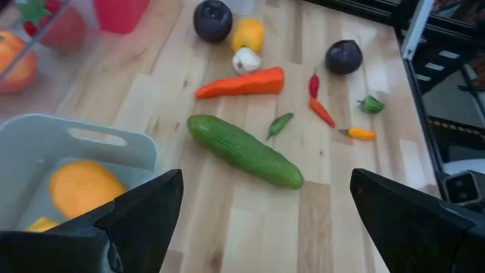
Query: Of the two objects the dark green vegetable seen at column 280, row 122 and the red pepper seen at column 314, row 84, which is at the greater distance from the gripper's fingertips?
Result: The red pepper.
Query: For the red pepper, the stationary target, which direction must the cucumber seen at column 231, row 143 be moved horizontally in the image?
Result: Right.
Query: The direction from the cucumber to the red pepper in the image: down or up?
Result: Up.
Query: Will moving the gripper forward by 0.1 metres overshoot the cucumber at the fingertips? Write 1 for yes and 0 for no.
Result: 0
